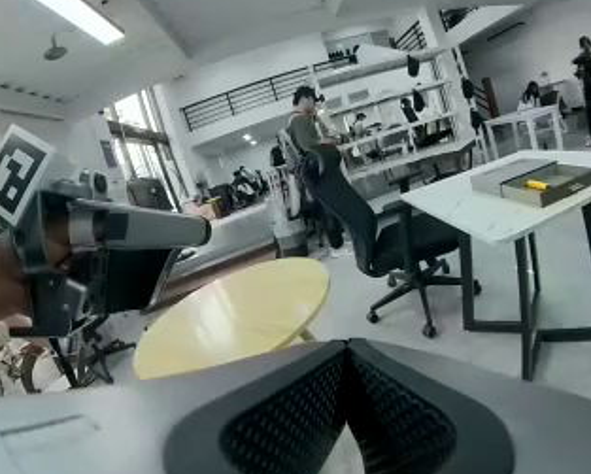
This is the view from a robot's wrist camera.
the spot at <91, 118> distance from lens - 156.1 inches
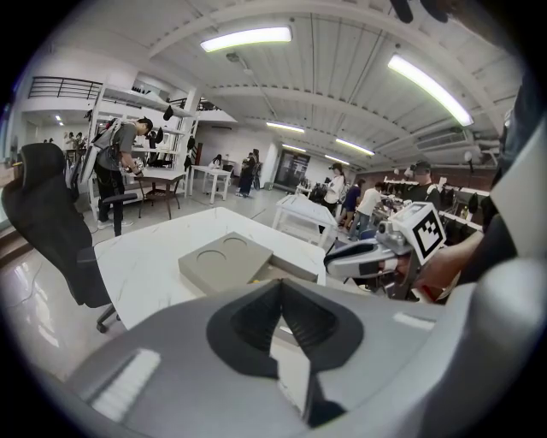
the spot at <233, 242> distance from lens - 17.1 inches
